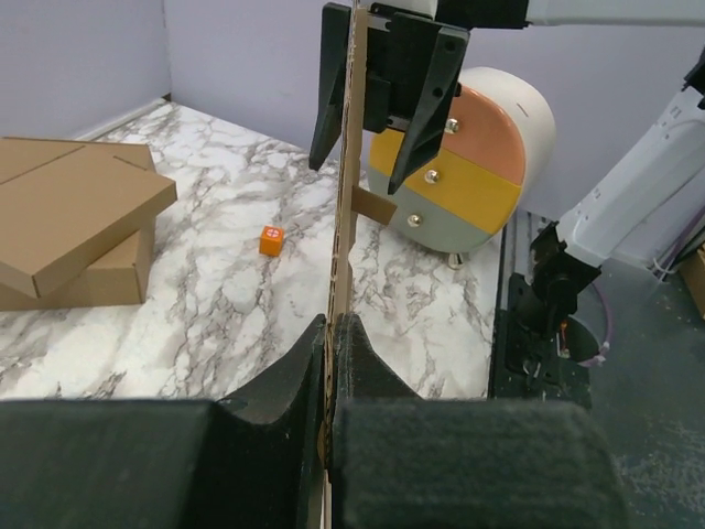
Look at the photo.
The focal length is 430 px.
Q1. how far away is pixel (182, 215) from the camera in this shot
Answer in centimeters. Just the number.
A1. 63.0

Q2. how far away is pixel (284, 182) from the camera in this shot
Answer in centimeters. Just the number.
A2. 75.3

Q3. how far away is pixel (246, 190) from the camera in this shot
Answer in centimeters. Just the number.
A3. 71.1

